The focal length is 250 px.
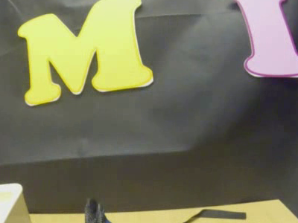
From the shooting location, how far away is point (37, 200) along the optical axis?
2.081 ft

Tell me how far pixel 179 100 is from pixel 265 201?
39.4cm

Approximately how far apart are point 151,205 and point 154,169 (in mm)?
122

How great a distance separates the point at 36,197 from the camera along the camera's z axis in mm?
634

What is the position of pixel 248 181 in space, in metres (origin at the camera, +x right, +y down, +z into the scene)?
(0.265, 0.191, 0.585)

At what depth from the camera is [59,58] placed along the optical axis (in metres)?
0.627

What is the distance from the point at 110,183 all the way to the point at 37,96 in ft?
1.127

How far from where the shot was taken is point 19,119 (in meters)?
0.643

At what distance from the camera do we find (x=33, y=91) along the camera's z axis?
63.7 cm

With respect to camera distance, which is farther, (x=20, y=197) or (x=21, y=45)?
(x=21, y=45)

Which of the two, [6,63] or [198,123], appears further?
[6,63]

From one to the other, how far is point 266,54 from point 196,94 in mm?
209

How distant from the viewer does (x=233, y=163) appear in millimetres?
577

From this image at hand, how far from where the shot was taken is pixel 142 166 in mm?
591

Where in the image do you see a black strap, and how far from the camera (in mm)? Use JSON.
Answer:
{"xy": [228, 215], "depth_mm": 553}

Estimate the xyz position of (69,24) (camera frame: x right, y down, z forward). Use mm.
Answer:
(-202, -291, 622)

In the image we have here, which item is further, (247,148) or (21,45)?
(21,45)

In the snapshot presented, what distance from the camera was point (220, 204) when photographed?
0.604 meters
